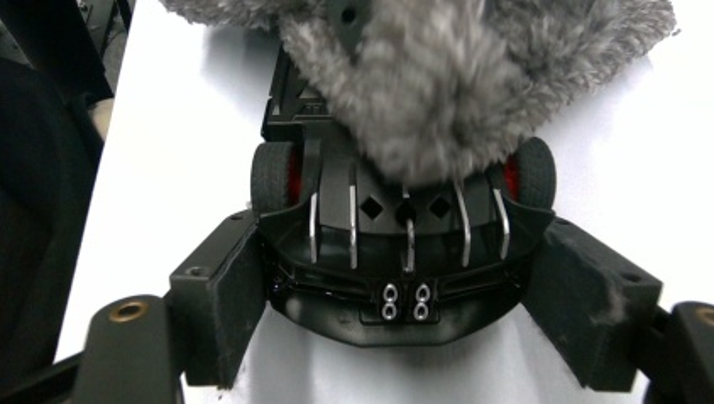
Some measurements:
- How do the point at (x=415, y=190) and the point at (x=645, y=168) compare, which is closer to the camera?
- The point at (x=415, y=190).
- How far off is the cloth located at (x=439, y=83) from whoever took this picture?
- 0.07 meters.
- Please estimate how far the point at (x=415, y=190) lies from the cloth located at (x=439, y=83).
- 0.02 meters.
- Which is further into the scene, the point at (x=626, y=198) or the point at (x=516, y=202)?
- The point at (x=626, y=198).
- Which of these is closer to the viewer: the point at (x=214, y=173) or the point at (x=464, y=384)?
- The point at (x=464, y=384).
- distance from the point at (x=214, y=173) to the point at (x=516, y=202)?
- 0.10 meters.
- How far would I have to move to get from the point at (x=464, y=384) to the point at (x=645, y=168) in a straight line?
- 0.11 meters.
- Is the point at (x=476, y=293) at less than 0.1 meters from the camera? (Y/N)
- Y.
